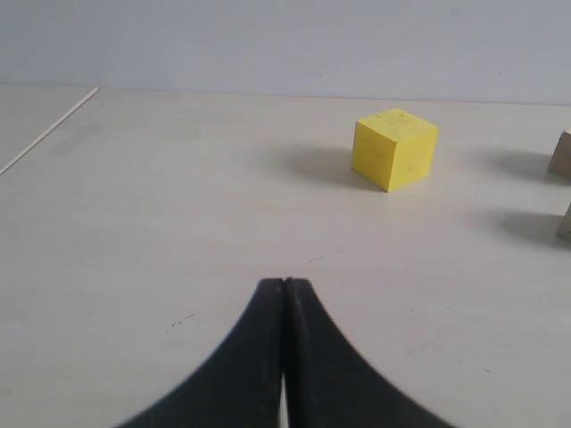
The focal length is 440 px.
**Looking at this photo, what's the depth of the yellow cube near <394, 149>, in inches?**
16.8 in.

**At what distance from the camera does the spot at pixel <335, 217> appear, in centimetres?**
42.4 cm.

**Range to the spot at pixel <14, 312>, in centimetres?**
33.4 cm.

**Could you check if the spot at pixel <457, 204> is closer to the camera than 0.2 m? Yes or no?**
No.

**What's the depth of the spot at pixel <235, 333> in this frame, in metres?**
0.087 m.

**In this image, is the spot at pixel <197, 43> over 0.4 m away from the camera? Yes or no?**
Yes.

